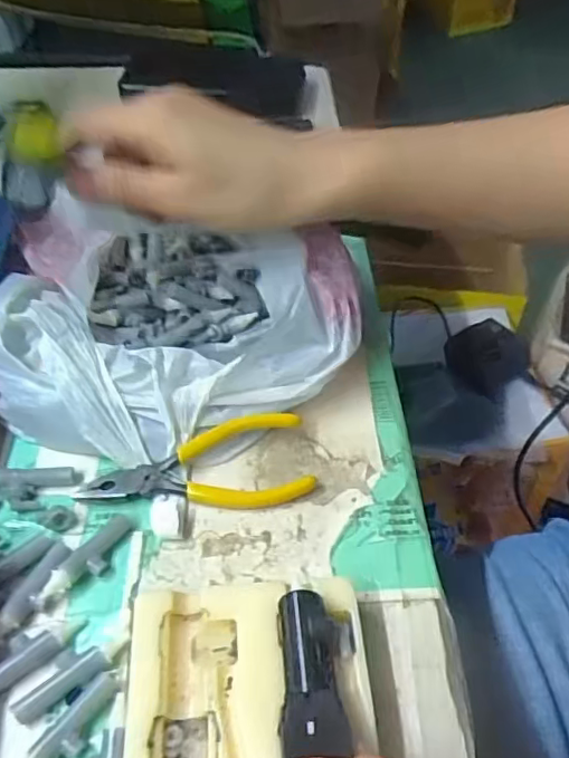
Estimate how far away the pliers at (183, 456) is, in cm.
30.9
